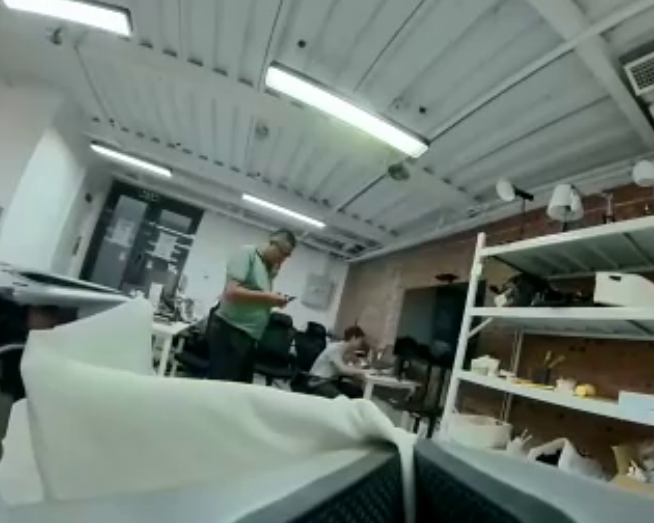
Operator: What's the range from the camera to the spot at pixel (646, 268)? Reply in plain English.
Robot: 1.23 m.
Operator: The spot at pixel (235, 100) and the spot at pixel (150, 150): which of them is farther from the lens? Reply in plain English.
Robot: The spot at pixel (150, 150) is further away.
Operator: How far is the spot at pixel (619, 345) located from the spot at pixel (646, 268)? Reply in plain English.
Robot: Looks like 0.50 m.
